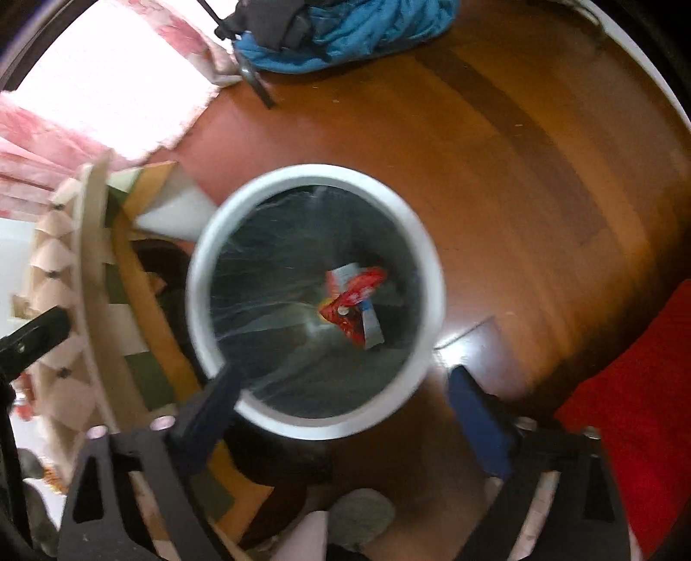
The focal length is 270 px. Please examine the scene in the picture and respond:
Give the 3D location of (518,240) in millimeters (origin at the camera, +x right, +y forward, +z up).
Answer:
(322, 407, 97)

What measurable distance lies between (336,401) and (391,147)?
1.580 feet

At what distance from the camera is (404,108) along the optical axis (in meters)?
0.480

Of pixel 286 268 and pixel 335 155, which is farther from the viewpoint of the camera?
pixel 335 155

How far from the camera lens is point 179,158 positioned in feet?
2.249

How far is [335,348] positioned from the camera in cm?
41.6

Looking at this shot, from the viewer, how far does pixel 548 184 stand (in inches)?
15.22

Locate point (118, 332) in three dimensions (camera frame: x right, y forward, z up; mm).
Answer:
(-270, 235, -47)

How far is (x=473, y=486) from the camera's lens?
0.393 meters

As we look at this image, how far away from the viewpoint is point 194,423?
71 millimetres

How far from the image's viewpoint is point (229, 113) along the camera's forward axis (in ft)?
2.078

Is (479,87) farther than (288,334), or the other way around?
(479,87)

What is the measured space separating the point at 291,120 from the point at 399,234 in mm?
544

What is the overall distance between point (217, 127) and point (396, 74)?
0.547 metres

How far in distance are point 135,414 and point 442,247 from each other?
0.511m

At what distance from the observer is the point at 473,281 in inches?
16.93

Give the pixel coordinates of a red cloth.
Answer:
(639, 410)

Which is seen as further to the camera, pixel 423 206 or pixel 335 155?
pixel 335 155
